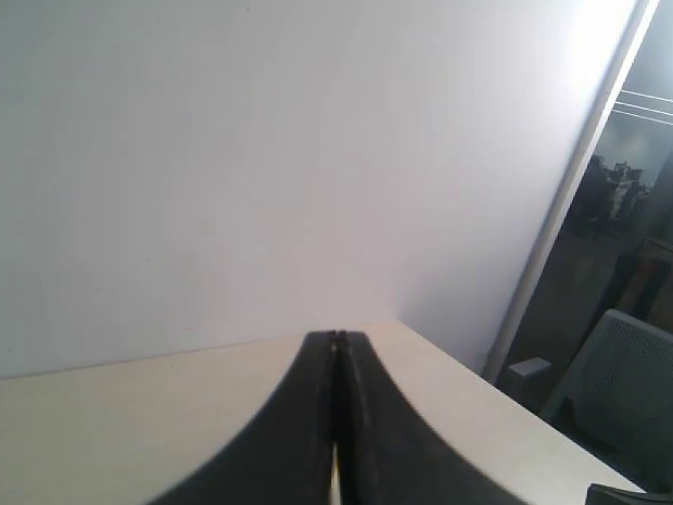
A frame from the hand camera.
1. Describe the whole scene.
A dark gripper points over a mostly bare, pale tabletop that meets a plain, light wall or panel. A metal post stands at the panel's right edge. Beyond it, at the right, are a grey mesh chair and a dim, cluttered background.
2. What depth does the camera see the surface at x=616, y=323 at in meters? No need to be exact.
approximately 1.23 m
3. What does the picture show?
It shows a light tabletop against a pale wall or panel, with dark gripper fingers in the foreground and a grey mesh chair at the right.
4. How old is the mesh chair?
The photo doesn't show how old it is, so I can't tell.
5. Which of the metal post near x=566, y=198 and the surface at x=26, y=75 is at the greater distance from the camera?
the metal post near x=566, y=198
